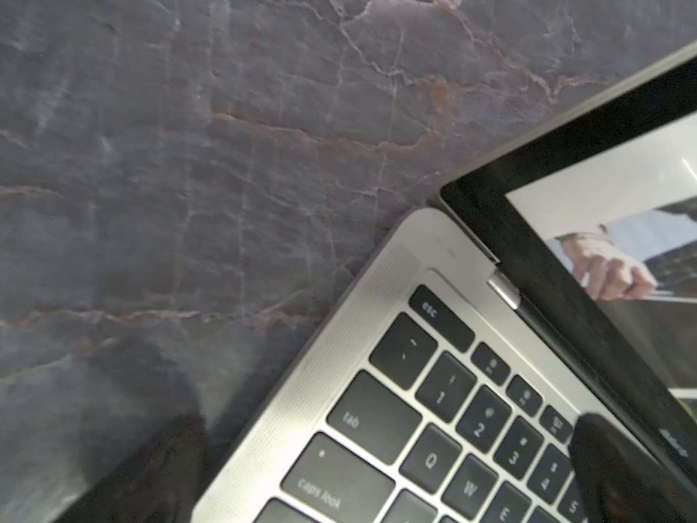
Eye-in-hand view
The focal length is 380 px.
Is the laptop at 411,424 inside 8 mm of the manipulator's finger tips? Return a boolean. False
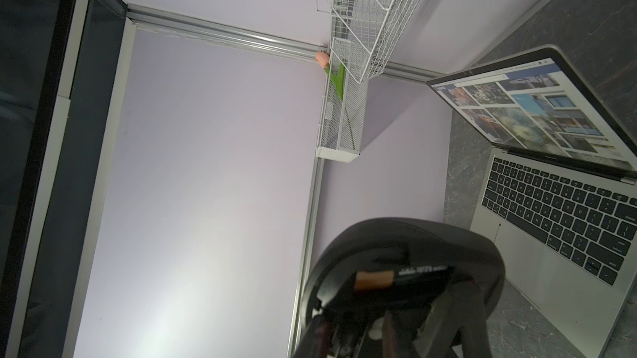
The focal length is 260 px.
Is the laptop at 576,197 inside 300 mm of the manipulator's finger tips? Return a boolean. False
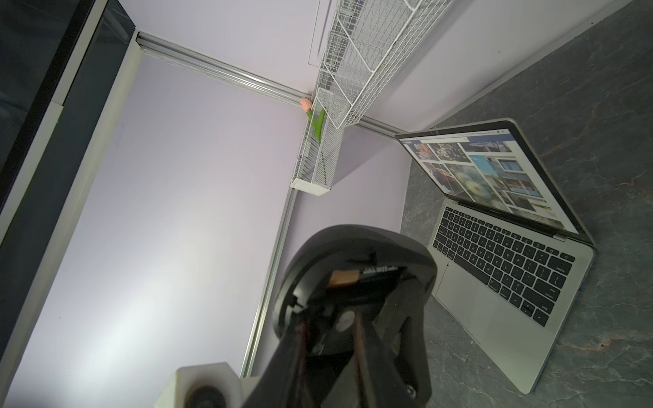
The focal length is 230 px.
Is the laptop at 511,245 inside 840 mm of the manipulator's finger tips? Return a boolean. True
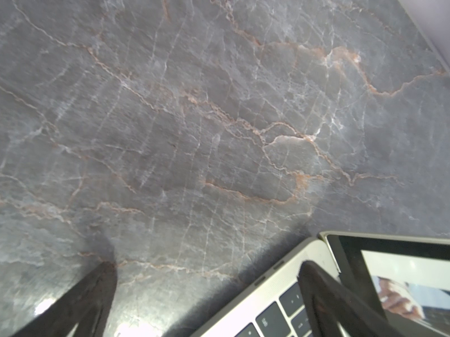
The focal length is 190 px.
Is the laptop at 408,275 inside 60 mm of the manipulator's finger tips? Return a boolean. False
